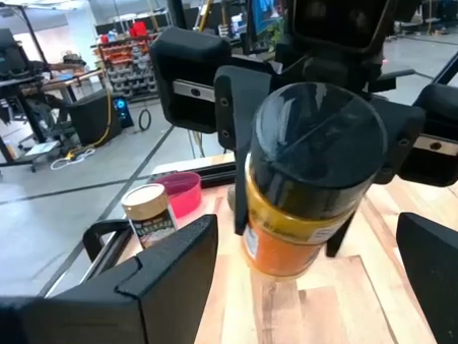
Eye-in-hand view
Q: How much should the end effector move right or left, up or down, and forward or back to get to the black lid in cm? Reply in plain English.
A: To get to the black lid: 0.3 cm to the right, 3.1 cm up and 0.6 cm forward.
